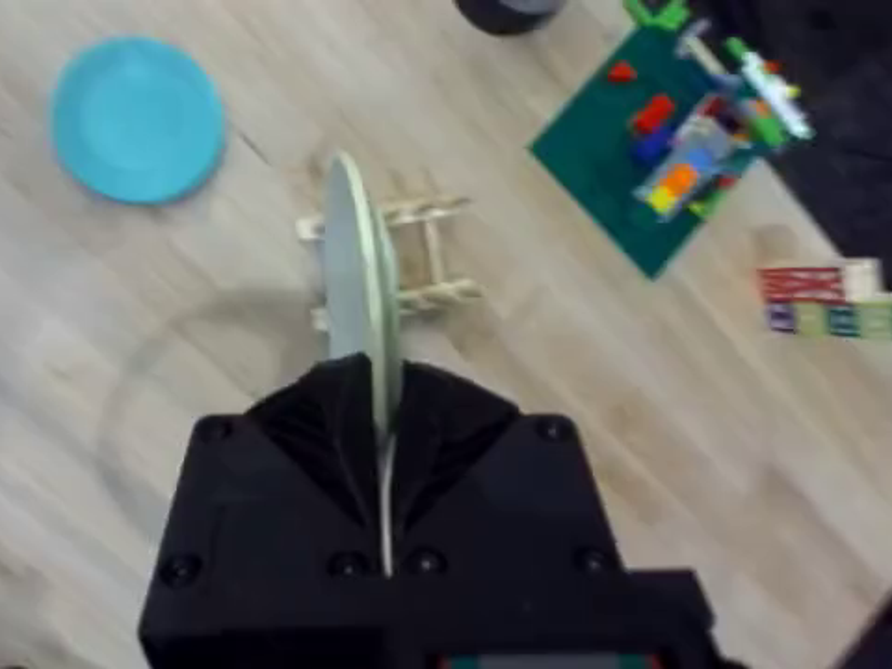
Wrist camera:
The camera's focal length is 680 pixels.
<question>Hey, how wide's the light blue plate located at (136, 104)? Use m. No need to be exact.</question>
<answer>0.11 metres</answer>
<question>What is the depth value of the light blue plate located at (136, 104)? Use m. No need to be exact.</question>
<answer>0.47 metres</answer>
